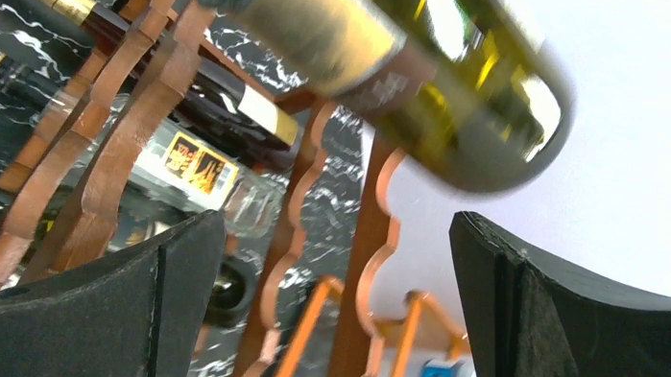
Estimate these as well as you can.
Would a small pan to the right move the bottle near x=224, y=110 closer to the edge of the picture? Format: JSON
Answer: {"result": "yes"}
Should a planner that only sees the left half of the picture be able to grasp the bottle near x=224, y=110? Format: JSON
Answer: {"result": "yes"}
